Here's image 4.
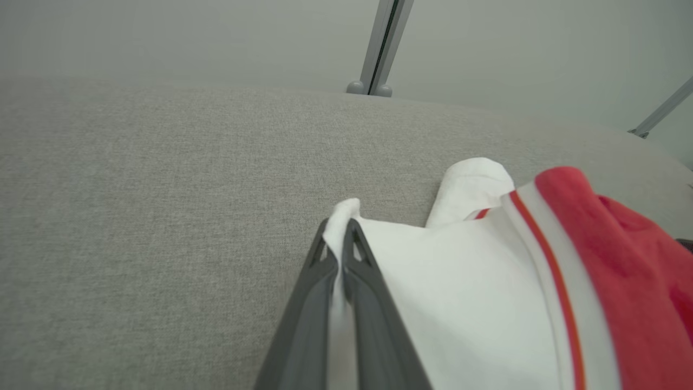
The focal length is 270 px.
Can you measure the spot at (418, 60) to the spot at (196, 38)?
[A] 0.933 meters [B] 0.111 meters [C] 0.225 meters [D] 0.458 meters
D
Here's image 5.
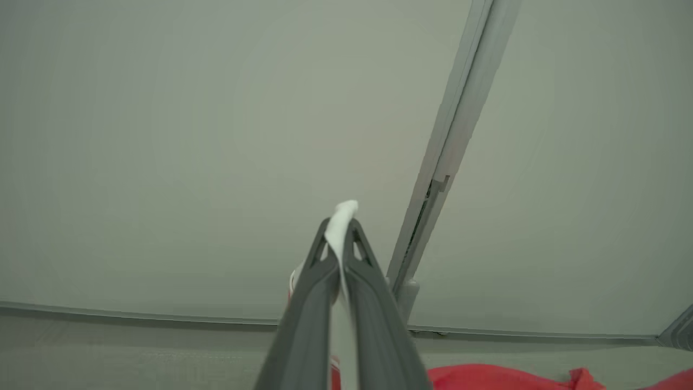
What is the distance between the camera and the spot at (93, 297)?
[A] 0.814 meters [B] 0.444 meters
B
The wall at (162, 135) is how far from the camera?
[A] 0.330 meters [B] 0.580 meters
A
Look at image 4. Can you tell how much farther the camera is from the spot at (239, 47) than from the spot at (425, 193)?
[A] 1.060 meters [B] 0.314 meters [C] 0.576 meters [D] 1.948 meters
B
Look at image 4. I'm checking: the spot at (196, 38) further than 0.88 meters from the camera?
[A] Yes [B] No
B
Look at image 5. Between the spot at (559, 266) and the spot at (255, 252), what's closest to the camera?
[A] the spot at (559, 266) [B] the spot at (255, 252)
B
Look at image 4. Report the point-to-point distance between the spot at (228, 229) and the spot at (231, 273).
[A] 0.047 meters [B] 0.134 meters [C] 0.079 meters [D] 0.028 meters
D
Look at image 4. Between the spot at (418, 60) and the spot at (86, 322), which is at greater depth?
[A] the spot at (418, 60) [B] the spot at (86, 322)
A
